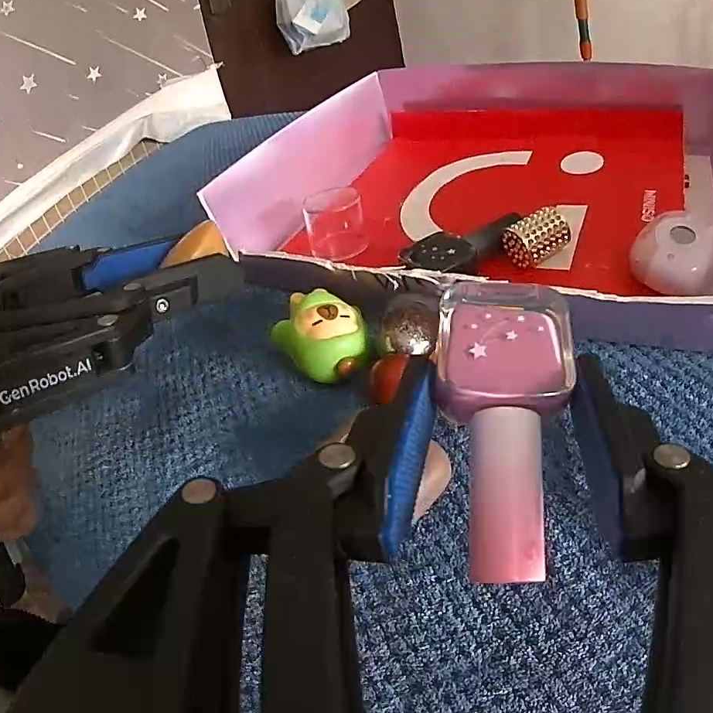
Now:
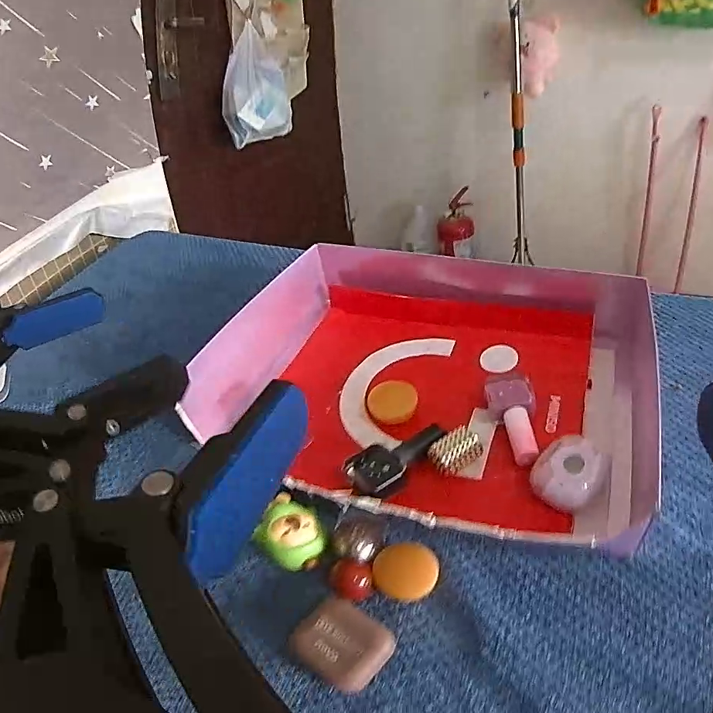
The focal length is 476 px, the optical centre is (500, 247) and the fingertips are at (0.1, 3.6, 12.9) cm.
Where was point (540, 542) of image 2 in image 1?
[651, 307]
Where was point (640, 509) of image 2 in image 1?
out of view
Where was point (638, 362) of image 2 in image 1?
out of view
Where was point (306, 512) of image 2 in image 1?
[347, 304]
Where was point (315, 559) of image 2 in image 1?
[351, 360]
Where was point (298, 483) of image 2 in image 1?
[341, 266]
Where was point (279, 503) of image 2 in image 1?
[314, 294]
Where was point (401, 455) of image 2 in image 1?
[471, 241]
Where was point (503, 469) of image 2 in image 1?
[594, 259]
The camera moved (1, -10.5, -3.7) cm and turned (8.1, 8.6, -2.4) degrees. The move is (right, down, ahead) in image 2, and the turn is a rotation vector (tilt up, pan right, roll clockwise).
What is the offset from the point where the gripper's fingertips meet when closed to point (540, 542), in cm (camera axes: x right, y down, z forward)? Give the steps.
In image 1: (651, 307)
Lens distortion: too large to triangulate
Estimated depth ≈ 21.8 cm
Right of the camera ≈ 2.1 cm
Down from the camera ≈ 15.8 cm
Offset = (right, down, depth) − fingertips = (2.1, 15.8, 21.8) − (0.1, 3.6, 12.9) = (2.0, 12.2, 8.9) cm
If I closed now, would that point be between the fingertips? no
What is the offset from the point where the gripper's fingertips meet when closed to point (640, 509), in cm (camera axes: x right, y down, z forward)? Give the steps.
In image 1: out of view, so can't triangulate
Estimated depth ≈ 22.9 cm
Right of the camera ≈ 7.8 cm
Down from the camera ≈ 14.7 cm
Offset = (right, down, depth) − fingertips = (7.8, 14.7, 22.9) − (0.1, 3.6, 12.9) = (7.7, 11.1, 10.0) cm
If I closed now, would that point be between the fingertips? no
